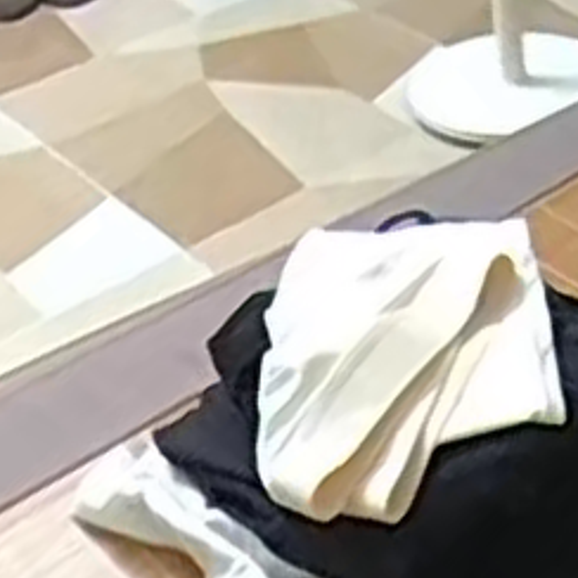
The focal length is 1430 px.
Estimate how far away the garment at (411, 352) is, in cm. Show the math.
Endpoints: (258, 379), (560, 379)
Physical size ~ 15.4 cm
Apparent size = 560 - 258 = 302 px
Distance = focal length * physical size / apparent size = 1430 * 15.4 / 302 = 72.9 cm
